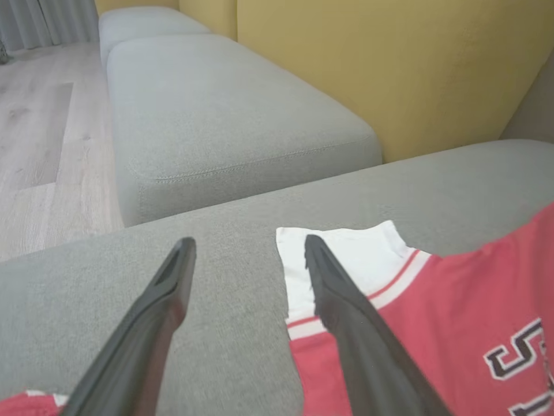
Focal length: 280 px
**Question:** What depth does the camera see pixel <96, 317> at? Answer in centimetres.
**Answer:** 23.0

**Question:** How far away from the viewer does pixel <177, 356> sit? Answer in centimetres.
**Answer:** 20.8

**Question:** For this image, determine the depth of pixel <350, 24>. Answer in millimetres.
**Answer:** 731

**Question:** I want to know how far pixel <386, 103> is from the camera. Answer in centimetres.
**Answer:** 67.9

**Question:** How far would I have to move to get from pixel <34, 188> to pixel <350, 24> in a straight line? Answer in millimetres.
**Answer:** 1139

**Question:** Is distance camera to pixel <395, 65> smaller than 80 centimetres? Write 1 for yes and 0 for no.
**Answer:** 1

